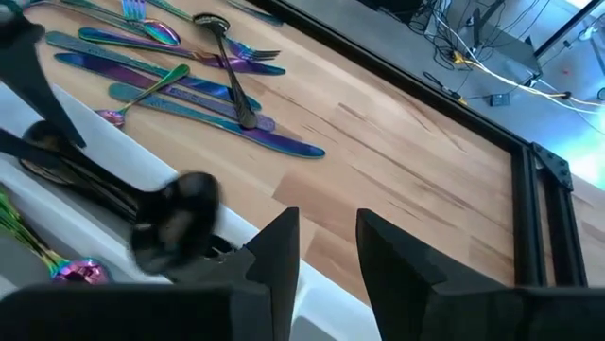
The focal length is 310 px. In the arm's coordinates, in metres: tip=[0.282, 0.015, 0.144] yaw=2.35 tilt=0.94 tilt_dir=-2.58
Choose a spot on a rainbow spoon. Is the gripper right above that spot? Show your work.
Rainbow spoon: at (82, 270)
Going straight down, the gripper lands at: (255, 295)
Gap right in the image ≈ -0.119 m
Gap up in the image ≈ 0.006 m
Image right, in the arm's axes = (cos(yaw), sin(yaw)) = (cos(2.35), sin(2.35)) = (-0.703, 0.711)
Image up, in the arm's axes = (-sin(yaw), cos(yaw)) = (-0.711, -0.703)
Move = gap right × image right + gap up × image up = -0.119 × (-0.703, 0.711) + 0.006 × (-0.711, -0.703) = (0.079, -0.089) m
Target = tip + move = (0.282, 0.015) + (0.079, -0.089) = (0.361, -0.074) m
Length of the move = √(0.079² + (-0.089)²) = 0.119 m
Lined up (within 0.02 m)? 0.119 ≥ 0.02, so no
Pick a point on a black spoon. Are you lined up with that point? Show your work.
Black spoon: at (206, 20)
Going straight down, the gripper lands at: (255, 295)
Gap right in the image ≈ -0.089 m
Gap up in the image ≈ 0.328 m
Image right, in the arm's axes = (cos(yaw), sin(yaw)) = (cos(2.35), sin(2.35)) = (-0.703, 0.711)
Image up, in the arm's axes = (-sin(yaw), cos(yaw)) = (-0.711, -0.703)
Move = gap right × image right + gap up × image up = -0.089 × (-0.703, 0.711) + 0.328 × (-0.711, -0.703) = (-0.171, -0.294) m
Target = tip + move = (0.282, 0.015) + (-0.171, -0.294) = (0.111, -0.279) m
Length of the move = √((-0.171)² + (-0.294)²) = 0.340 m
Lined up (within 0.02 m)? 0.340 ≥ 0.02, so no
